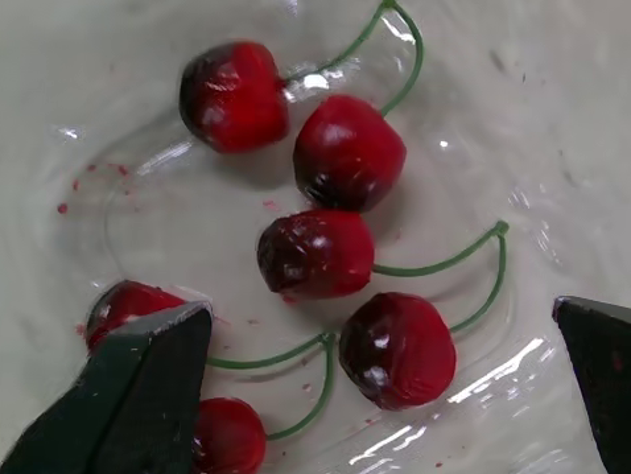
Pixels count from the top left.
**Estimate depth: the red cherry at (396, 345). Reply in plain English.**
13.4 cm.

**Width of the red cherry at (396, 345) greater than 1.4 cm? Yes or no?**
Yes.

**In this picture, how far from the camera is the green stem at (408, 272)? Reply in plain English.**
Looks like 15.6 cm.

